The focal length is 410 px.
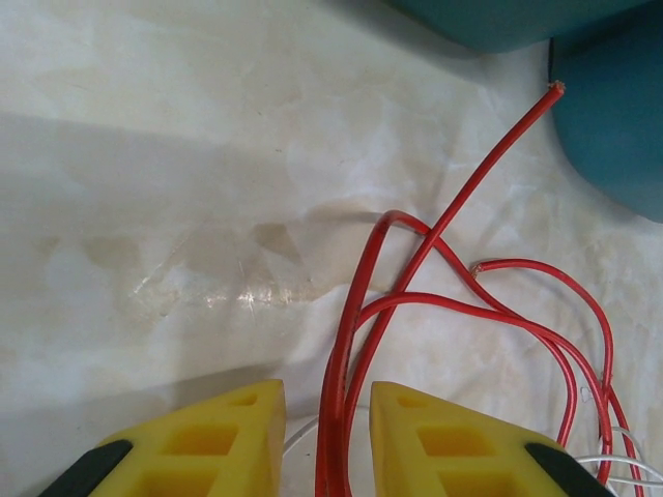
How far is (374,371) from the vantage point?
0.119 m

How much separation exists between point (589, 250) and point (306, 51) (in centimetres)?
16.8

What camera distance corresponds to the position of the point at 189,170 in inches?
3.58

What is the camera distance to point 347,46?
11.7 cm

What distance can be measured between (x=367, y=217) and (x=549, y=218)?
10.3 cm

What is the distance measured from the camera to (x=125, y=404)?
8.2 cm

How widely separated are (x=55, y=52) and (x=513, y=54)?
6.35 inches

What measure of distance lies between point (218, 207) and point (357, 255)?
4.2 centimetres

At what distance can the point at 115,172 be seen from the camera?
83 millimetres

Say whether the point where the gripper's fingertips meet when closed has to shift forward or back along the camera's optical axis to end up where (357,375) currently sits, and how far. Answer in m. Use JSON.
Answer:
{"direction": "forward", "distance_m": 0.019}

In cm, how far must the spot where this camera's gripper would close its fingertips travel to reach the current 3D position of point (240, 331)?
2.6

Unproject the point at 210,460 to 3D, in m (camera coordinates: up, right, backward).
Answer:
(-0.031, -0.017, -0.060)

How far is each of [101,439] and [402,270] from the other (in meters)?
0.088

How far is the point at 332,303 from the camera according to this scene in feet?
0.365

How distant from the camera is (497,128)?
157mm

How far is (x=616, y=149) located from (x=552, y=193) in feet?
0.093

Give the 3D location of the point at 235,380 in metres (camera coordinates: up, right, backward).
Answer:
(-0.030, -0.021, -0.095)

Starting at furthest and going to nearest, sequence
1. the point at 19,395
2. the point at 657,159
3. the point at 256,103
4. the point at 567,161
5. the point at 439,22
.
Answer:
the point at 567,161, the point at 657,159, the point at 439,22, the point at 256,103, the point at 19,395

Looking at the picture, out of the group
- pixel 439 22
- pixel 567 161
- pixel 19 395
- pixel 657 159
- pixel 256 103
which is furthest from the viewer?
pixel 567 161

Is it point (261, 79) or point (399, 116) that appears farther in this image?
point (399, 116)

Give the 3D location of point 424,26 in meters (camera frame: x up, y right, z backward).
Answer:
(0.076, 0.033, -0.136)

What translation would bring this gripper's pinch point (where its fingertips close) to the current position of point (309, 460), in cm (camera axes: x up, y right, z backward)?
(-2.0, -0.5, -1.2)

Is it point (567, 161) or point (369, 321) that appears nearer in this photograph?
point (369, 321)

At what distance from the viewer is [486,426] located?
70 millimetres

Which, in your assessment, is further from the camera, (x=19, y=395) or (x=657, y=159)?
(x=657, y=159)

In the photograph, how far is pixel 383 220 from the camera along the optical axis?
0.121 meters

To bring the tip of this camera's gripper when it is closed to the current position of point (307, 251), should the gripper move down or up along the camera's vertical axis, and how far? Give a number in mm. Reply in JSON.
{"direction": "up", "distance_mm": 34}
